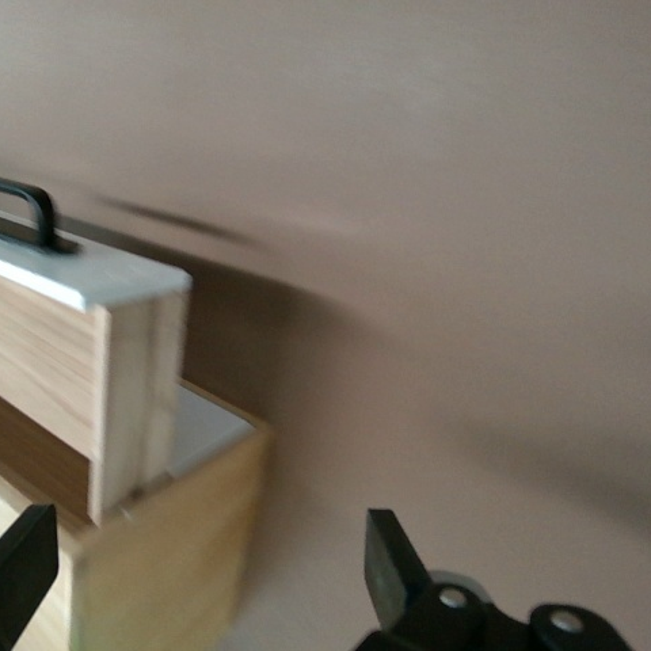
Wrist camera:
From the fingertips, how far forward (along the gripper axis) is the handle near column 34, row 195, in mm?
203
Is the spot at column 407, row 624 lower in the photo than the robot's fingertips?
yes
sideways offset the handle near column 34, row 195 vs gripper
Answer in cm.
left: 13.2
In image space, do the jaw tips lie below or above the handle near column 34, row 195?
below
